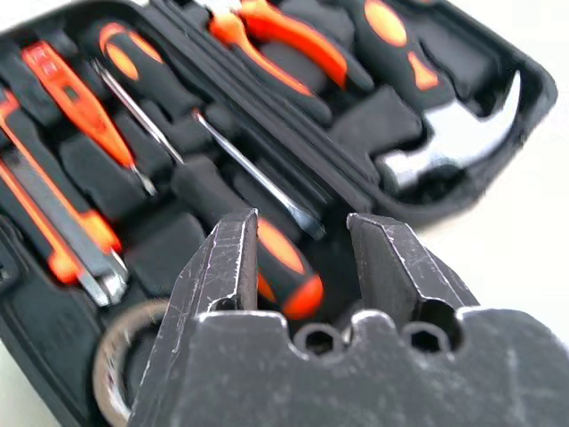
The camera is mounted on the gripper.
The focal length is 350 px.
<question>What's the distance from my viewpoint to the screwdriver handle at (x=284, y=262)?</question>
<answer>~150 millimetres</answer>
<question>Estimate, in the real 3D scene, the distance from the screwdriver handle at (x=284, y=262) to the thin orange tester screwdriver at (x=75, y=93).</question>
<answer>~143 millimetres</answer>
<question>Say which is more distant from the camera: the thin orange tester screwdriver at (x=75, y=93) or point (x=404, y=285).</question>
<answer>The thin orange tester screwdriver at (x=75, y=93)</answer>
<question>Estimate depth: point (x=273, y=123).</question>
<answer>~180 millimetres</answer>
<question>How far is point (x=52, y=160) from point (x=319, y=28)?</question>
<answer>~163 millimetres</answer>
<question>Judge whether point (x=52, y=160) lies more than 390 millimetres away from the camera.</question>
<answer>No</answer>
